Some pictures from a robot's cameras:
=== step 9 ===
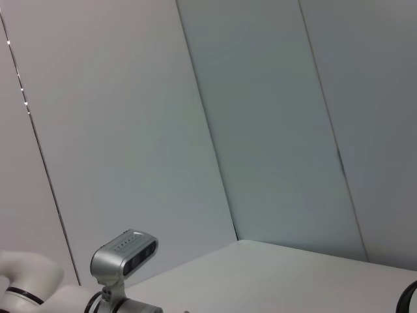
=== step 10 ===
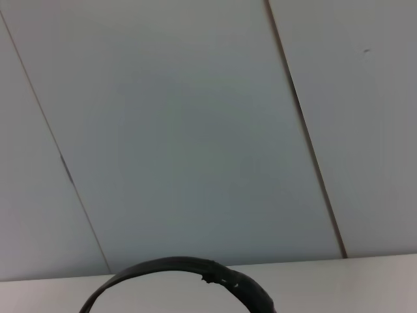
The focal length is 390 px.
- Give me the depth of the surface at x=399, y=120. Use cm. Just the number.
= 39.2
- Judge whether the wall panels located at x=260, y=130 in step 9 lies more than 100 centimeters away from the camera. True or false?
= false
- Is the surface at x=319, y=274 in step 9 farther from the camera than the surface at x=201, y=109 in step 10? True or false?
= true
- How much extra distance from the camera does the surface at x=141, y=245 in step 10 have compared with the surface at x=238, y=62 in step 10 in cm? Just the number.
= 16.4
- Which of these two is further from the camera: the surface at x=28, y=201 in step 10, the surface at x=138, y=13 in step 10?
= surface at x=28, y=201 in step 10
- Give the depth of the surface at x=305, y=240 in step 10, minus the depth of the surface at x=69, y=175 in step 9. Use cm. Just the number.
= -37.1
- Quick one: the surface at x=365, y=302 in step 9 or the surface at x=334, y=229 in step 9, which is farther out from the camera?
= surface at x=334, y=229 in step 9
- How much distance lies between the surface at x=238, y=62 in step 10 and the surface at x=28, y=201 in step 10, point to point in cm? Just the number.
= 45.4
